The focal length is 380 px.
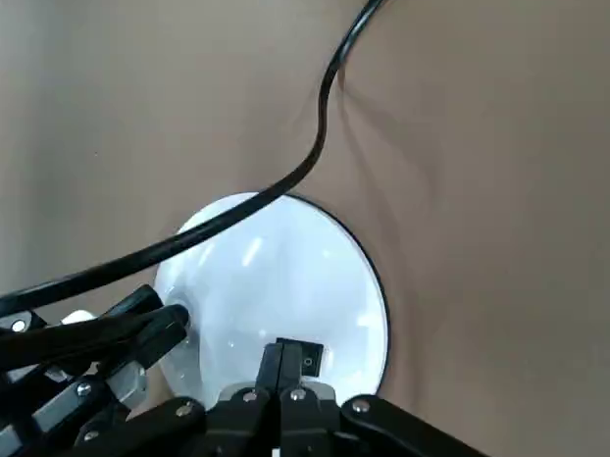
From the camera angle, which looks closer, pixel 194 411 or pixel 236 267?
pixel 194 411

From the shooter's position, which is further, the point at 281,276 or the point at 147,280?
the point at 147,280

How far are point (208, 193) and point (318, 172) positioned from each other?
0.070 meters

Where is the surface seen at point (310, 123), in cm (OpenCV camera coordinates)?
(0.3, -5.5, 19.8)

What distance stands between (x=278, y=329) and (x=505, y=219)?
0.385 feet

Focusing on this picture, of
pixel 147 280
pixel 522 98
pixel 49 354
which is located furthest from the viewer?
pixel 147 280

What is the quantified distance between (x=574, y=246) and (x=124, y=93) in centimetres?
26.9

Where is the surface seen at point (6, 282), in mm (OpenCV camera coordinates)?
(-236, 43, 299)

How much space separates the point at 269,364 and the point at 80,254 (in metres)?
0.199

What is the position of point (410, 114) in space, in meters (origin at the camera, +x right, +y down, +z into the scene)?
(0.050, -0.054, 0.178)

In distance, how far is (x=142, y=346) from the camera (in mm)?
171

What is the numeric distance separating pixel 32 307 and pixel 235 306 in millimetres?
107

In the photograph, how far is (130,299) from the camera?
0.193 m

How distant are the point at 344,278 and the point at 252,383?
0.238ft

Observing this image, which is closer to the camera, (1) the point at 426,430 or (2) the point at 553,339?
(1) the point at 426,430

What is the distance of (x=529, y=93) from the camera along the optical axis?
0.521 ft

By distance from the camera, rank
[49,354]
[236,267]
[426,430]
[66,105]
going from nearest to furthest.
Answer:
1. [426,430]
2. [49,354]
3. [236,267]
4. [66,105]

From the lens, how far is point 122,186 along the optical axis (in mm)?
251

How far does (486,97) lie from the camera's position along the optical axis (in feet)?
0.542

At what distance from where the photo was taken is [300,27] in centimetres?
20.1

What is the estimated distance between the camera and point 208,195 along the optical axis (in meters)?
0.223

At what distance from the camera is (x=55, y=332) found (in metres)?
0.142

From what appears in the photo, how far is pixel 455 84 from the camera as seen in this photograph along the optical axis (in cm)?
17.1
